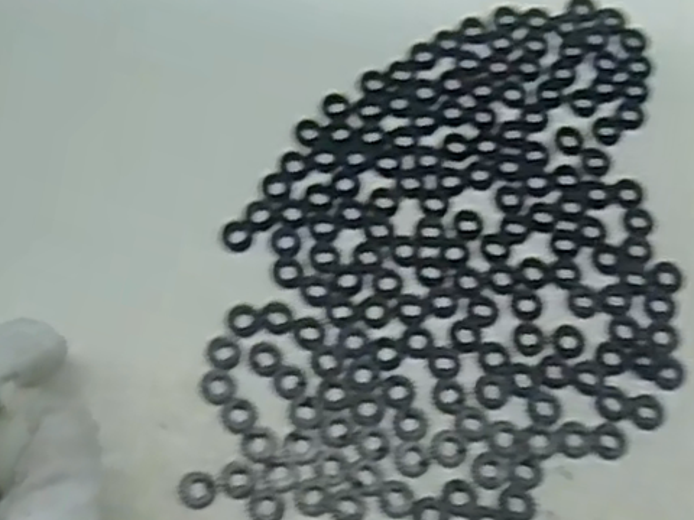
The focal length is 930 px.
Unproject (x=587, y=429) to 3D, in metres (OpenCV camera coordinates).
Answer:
(0.069, 0.050, 0.276)

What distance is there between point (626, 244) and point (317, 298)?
0.10 metres

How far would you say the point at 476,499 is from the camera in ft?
0.86

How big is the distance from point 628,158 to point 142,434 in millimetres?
180

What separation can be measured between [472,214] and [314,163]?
5.2 cm

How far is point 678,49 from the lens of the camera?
0.34 meters

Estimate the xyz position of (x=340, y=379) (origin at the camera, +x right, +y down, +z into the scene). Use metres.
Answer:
(-0.002, 0.035, 0.272)

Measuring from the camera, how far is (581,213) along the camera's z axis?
0.31m

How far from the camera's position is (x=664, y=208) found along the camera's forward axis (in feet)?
1.02

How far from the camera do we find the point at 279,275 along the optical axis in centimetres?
28.3

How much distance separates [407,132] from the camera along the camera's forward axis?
12.25 inches

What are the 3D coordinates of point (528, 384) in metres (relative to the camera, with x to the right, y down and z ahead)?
(0.053, 0.038, 0.279)

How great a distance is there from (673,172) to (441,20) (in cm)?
9.2

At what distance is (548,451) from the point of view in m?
0.27

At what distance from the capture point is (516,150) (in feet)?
1.03

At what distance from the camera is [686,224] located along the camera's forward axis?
31.0cm
